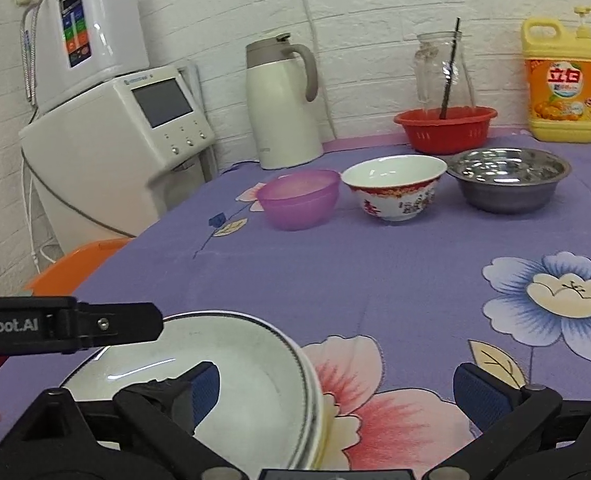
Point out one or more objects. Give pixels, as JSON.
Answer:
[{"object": "yellow-edged plate", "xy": [320, 446]}]

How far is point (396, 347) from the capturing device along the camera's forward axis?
0.233 m

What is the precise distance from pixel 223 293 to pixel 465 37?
0.668 m

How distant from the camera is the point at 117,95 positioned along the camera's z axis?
660 millimetres

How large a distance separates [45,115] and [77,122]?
0.413 ft

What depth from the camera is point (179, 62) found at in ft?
2.756

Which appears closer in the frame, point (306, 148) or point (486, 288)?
point (486, 288)

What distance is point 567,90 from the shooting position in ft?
1.706

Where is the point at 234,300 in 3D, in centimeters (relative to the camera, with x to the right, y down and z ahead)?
(-5.4, 5.2, 33.4)

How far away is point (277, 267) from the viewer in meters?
0.371

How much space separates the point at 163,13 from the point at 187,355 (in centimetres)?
87.9

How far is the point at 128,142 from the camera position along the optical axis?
70.3cm

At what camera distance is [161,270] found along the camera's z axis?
1.417ft

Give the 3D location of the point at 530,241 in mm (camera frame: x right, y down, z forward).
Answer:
(210, -2, 303)

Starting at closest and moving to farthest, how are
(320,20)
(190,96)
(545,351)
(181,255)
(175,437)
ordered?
(175,437) < (545,351) < (181,255) < (320,20) < (190,96)

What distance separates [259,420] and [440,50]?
598 mm

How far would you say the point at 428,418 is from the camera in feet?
0.584

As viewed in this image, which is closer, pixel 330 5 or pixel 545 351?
pixel 545 351
